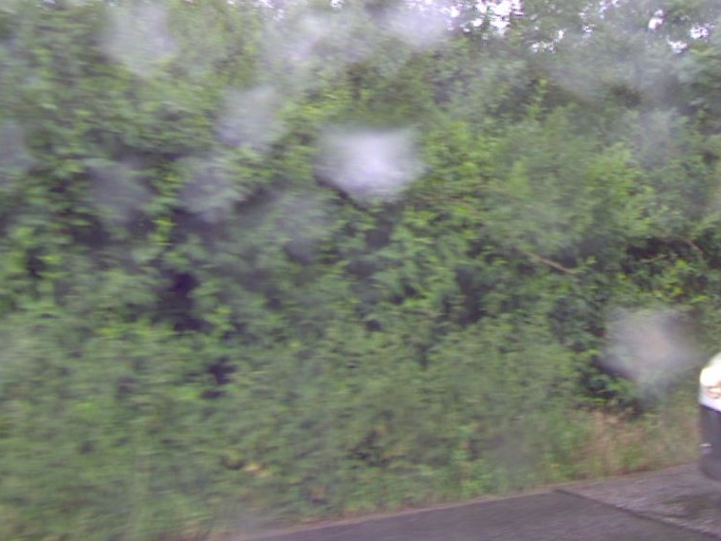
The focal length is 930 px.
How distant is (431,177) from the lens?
7.06 m

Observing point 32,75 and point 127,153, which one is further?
point 127,153

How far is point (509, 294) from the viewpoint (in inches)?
292

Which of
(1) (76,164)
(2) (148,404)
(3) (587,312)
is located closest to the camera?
(2) (148,404)

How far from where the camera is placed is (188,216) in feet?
20.4

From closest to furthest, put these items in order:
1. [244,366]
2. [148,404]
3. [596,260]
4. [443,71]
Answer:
[148,404]
[244,366]
[596,260]
[443,71]

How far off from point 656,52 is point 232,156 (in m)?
7.13

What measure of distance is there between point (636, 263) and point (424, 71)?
2.76m

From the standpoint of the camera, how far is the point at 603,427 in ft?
24.7

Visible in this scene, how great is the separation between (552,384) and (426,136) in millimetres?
1983

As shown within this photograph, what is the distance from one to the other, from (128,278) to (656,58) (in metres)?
8.06

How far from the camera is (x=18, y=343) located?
15.8 feet

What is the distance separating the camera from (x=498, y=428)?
277 inches

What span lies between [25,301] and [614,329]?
16.2 feet

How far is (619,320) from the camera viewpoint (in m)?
8.11

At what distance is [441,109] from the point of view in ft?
26.9

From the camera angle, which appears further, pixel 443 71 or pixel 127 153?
pixel 443 71

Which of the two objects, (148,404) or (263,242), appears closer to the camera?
(148,404)

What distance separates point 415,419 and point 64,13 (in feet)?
11.7

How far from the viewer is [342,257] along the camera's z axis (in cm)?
695

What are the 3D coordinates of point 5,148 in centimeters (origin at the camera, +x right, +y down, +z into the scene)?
(-222, -73, 565)

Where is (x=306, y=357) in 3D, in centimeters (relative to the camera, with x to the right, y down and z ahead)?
(-37, 56, 630)

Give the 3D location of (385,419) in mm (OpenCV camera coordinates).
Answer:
(153, 938, 6175)
